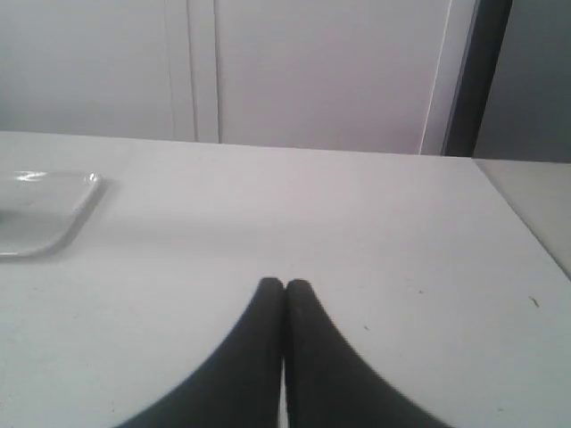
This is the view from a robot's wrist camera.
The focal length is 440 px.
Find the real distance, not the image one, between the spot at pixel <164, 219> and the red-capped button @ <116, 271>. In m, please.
Can't see any red-capped button.
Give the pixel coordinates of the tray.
<53, 209>
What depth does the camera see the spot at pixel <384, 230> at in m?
0.513
